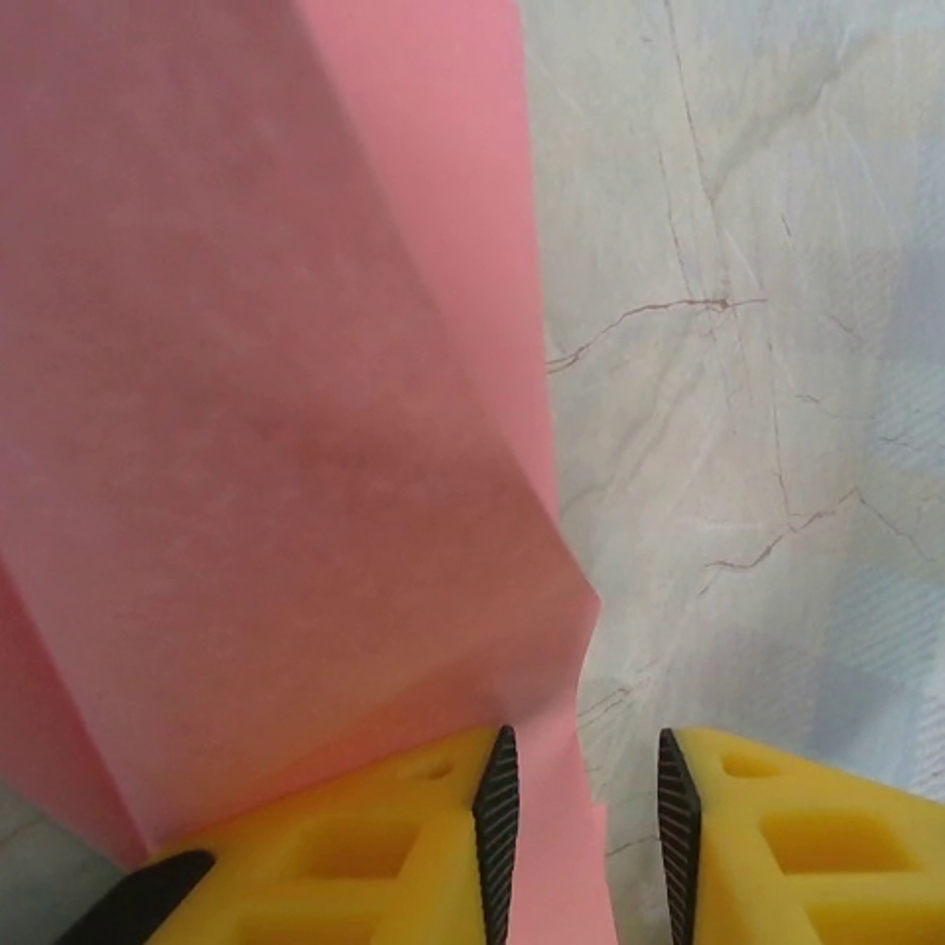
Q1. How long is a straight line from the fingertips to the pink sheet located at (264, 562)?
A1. Roughly 4.6 cm.

